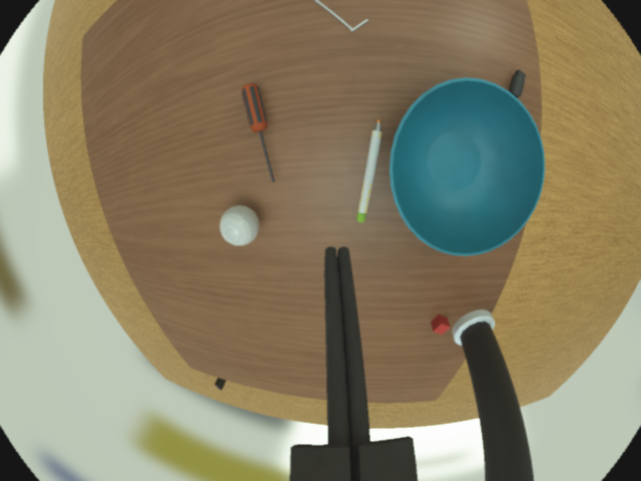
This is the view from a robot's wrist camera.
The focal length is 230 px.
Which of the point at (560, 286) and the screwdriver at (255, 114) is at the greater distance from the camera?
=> The point at (560, 286)
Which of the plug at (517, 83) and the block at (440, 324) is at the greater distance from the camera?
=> The block
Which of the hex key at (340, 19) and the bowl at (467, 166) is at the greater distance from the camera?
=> The bowl
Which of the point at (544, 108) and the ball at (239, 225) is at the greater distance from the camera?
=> The point at (544, 108)
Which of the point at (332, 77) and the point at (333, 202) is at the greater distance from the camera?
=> The point at (333, 202)
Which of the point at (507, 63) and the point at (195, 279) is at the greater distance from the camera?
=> The point at (195, 279)
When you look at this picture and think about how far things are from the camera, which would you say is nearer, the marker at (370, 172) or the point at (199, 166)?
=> The marker at (370, 172)
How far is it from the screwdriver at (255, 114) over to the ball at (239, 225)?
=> 5.6 in
